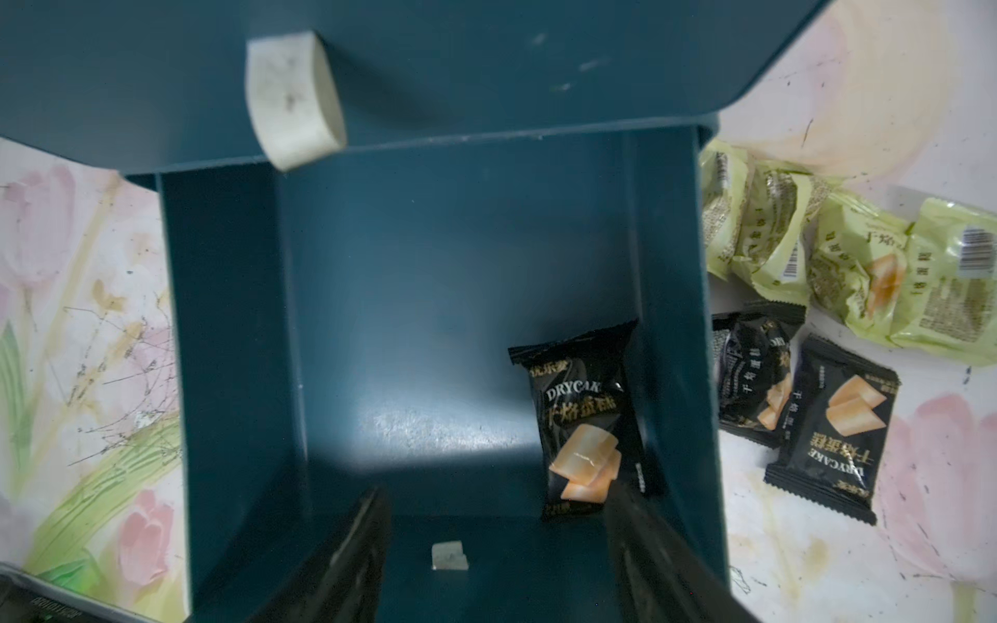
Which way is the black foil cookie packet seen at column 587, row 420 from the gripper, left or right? Easy: right.
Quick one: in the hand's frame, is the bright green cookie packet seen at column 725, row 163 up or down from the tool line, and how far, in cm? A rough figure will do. Move 7 centimetres up.
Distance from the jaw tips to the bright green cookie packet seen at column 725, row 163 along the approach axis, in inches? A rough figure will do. About 6 inches, forward only.
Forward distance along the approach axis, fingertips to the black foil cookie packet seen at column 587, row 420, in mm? 45 millimetres in the pointing direction.
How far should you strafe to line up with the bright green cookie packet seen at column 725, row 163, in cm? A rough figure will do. Close to 13 centimetres right.
